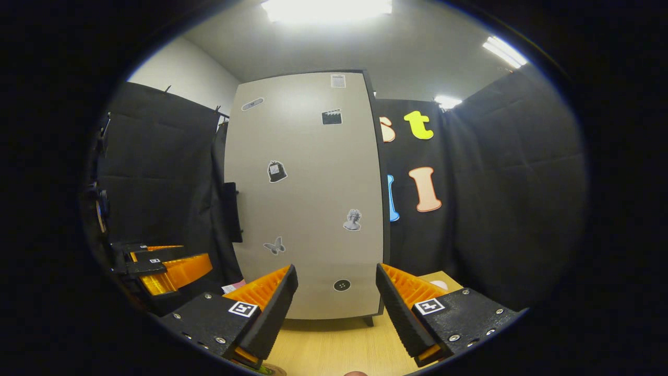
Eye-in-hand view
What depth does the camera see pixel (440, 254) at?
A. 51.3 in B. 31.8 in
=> B
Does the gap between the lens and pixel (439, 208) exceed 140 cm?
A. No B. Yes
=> A
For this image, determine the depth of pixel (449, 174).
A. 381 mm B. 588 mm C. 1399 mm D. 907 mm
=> D
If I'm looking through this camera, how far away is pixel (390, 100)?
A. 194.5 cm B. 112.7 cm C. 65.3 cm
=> B
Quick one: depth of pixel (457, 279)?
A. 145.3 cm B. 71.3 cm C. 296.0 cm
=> B
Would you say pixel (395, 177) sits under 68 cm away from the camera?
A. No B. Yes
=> A
